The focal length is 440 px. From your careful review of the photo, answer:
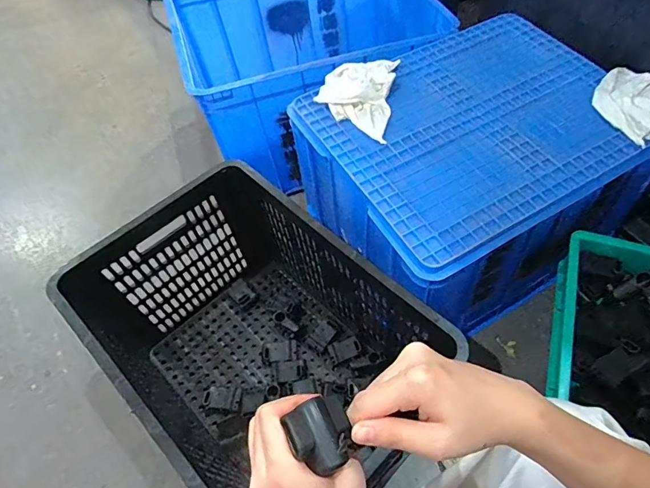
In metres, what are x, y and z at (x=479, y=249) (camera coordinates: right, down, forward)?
(0.224, 0.008, 0.608)

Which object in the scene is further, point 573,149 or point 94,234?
point 94,234

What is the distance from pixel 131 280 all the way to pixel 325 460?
2.151 ft

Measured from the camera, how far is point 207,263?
3.007 ft

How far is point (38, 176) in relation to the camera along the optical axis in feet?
4.33

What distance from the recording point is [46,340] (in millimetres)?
1014

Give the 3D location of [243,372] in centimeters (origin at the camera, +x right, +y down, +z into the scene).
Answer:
(-16.0, 26.0, 89.8)

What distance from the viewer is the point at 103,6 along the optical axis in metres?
1.75

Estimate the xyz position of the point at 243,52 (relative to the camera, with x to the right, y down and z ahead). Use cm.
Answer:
(-22.4, -54.4, 129.3)

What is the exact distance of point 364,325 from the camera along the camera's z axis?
822 millimetres

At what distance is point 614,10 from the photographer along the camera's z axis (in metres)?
0.76

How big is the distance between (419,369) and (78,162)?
4.460 feet

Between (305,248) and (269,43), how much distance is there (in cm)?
77.2

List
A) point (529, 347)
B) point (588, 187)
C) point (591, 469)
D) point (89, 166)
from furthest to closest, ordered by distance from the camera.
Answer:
point (89, 166) → point (529, 347) → point (588, 187) → point (591, 469)

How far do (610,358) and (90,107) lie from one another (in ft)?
5.10

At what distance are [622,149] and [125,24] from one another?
167.8 centimetres

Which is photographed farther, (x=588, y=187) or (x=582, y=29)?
(x=582, y=29)

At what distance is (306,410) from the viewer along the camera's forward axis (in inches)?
10.58

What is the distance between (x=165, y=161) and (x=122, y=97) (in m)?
0.34

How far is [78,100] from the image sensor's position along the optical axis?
149.6 centimetres

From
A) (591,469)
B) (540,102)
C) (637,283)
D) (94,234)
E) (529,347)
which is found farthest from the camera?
(94,234)

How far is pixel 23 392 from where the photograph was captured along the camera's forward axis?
957 mm
